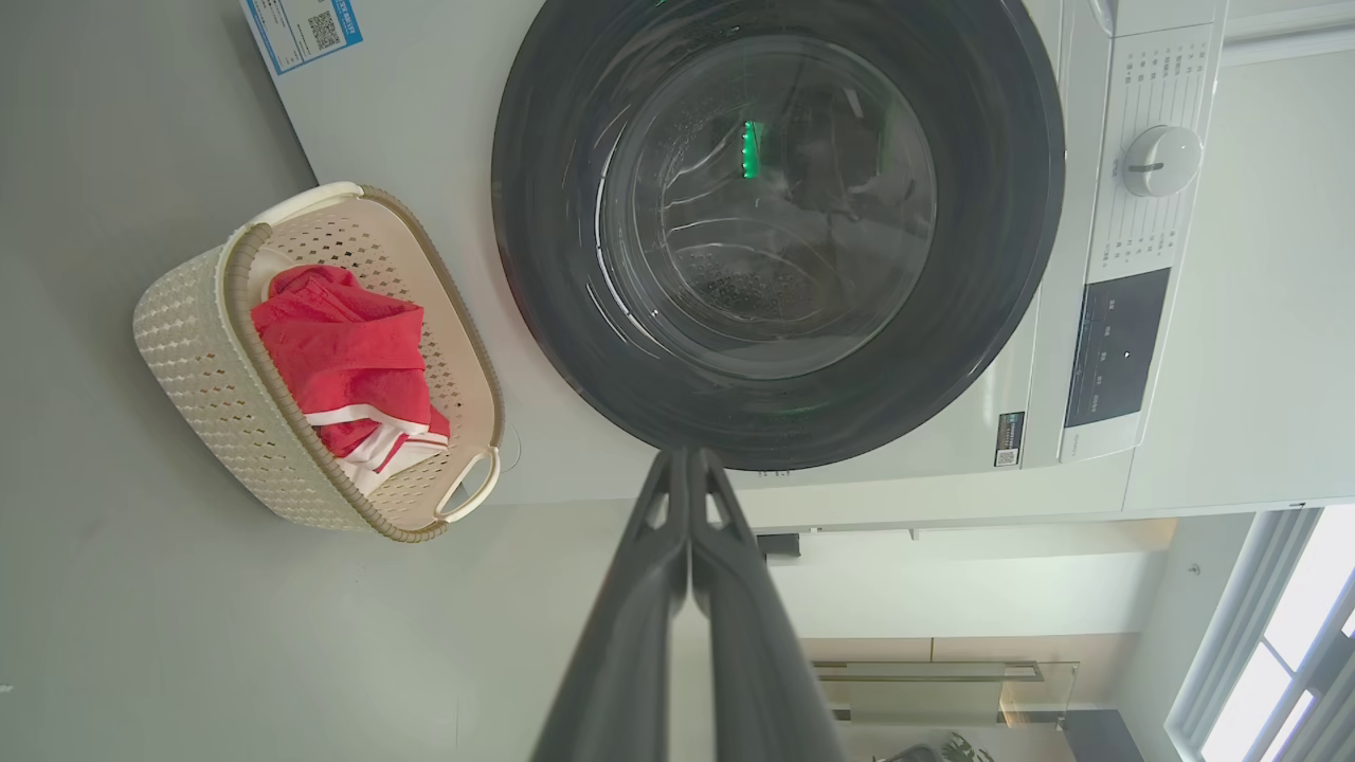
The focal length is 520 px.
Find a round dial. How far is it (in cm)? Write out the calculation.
Position in the image: (1160, 161)
Endpoints: (1123, 158), (1200, 164)
Apparent size = sqrt((1200 - 1123)**2 + (164 - 158)**2) = 77 px
Physical size ~ 6.2 cm
Depth = focal length * physical size / apparent size = 520 * 6.2 / 77 = 41.9 cm
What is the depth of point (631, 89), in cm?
43.3
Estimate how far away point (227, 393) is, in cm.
36.2
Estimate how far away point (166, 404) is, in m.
0.391
